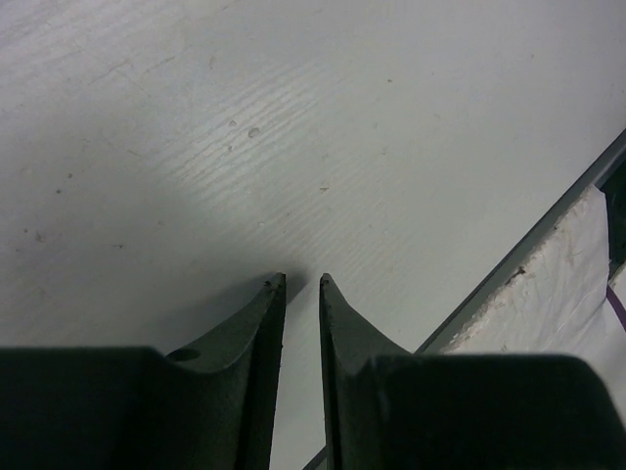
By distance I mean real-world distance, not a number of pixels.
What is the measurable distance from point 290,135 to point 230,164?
0.024 meters

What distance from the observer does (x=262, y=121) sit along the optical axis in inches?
5.14

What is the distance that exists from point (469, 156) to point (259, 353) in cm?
15.1

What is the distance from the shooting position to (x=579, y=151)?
242 mm

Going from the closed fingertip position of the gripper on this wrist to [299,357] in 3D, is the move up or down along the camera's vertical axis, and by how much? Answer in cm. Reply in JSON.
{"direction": "down", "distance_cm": 2.8}

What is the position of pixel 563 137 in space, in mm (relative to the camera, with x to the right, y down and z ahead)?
(148, -61, 229)

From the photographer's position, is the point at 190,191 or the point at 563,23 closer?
the point at 190,191

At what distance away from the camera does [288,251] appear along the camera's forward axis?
150 mm

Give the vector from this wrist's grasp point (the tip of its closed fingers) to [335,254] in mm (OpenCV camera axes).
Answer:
(15, -18, 14)

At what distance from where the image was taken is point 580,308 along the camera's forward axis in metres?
0.295

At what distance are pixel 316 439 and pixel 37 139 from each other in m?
0.169

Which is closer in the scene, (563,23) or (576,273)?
(563,23)

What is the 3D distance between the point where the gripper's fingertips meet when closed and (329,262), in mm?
23

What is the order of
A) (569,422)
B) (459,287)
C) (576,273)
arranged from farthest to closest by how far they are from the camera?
(576,273) > (459,287) > (569,422)

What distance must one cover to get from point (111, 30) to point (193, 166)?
4.2 centimetres

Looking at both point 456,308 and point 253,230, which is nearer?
point 253,230

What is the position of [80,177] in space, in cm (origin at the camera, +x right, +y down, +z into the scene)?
(-6.8, -1.7, 10.7)

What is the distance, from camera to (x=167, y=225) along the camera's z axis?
4.86 inches

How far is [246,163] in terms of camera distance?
5.18 inches

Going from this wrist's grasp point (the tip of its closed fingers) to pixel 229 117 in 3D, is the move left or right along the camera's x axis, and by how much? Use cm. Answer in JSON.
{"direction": "left", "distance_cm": 2.1}

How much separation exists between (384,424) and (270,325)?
0.238 feet

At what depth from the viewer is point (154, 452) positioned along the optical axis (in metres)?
0.040

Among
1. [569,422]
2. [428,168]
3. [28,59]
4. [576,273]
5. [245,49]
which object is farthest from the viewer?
[576,273]

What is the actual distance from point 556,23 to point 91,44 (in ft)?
0.711

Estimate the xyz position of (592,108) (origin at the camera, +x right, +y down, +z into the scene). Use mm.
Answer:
(171, -82, 237)

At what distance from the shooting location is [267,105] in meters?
0.130

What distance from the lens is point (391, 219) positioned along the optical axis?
174mm
